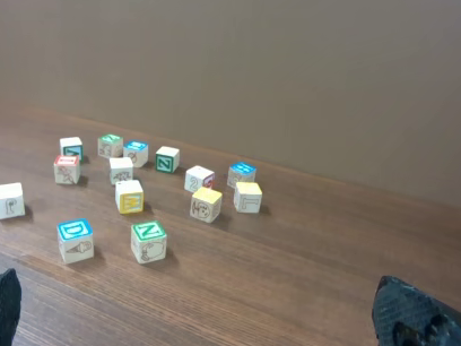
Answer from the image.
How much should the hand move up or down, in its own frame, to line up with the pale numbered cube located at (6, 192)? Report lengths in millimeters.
The gripper should go 142 mm down.
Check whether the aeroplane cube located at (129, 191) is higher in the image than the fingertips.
Yes.
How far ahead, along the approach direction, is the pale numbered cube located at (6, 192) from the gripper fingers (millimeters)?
297 mm from the fingertips.
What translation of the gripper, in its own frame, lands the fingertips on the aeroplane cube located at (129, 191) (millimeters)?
You'd move 86 mm left, 153 mm down and 321 mm forward.
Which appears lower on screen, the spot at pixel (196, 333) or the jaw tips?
The spot at pixel (196, 333) is lower in the shot.
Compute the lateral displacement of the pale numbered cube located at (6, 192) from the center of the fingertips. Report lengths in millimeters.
Best guess: 225 mm left.
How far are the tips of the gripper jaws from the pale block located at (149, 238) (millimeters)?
286 mm away.
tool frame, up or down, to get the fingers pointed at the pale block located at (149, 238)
To aim directly at the pale block located at (149, 238), the end effector must shift, in its own frame, down.
